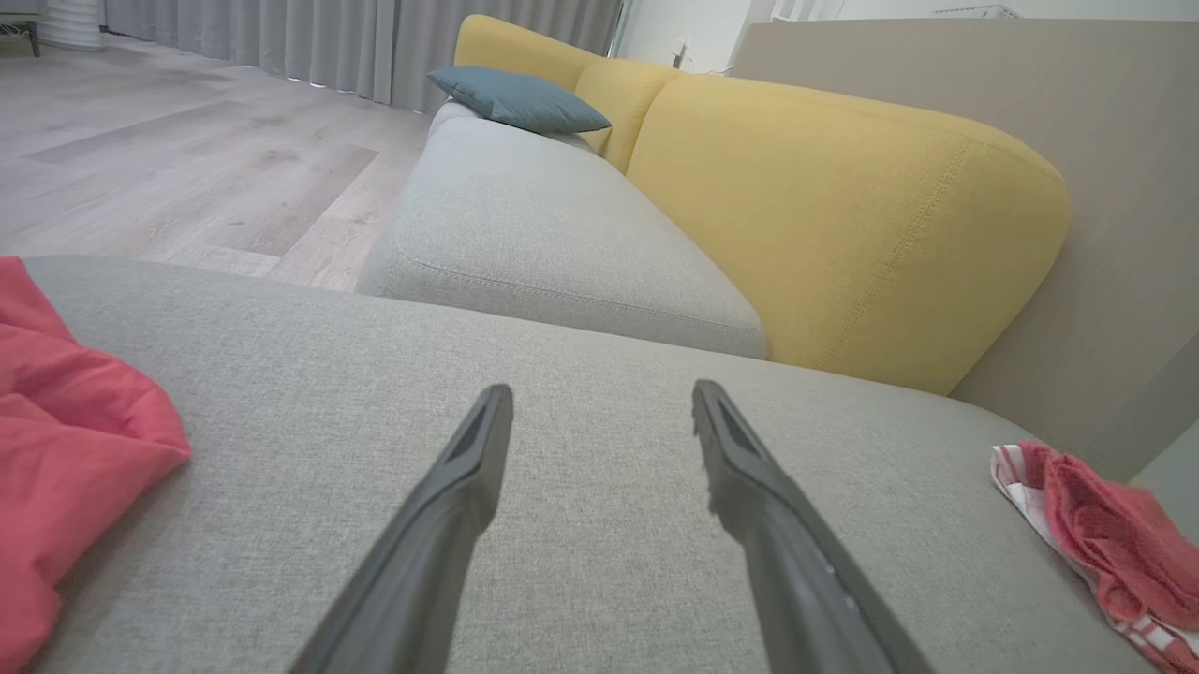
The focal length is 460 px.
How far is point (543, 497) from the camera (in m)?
0.220
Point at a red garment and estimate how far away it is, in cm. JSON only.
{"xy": [94, 441], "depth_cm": 14.3}
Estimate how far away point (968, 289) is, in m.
0.600
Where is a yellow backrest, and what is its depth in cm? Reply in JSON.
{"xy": [876, 212], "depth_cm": 59.0}
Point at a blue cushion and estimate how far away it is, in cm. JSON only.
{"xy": [513, 99], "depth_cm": 142.2}
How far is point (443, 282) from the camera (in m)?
0.508
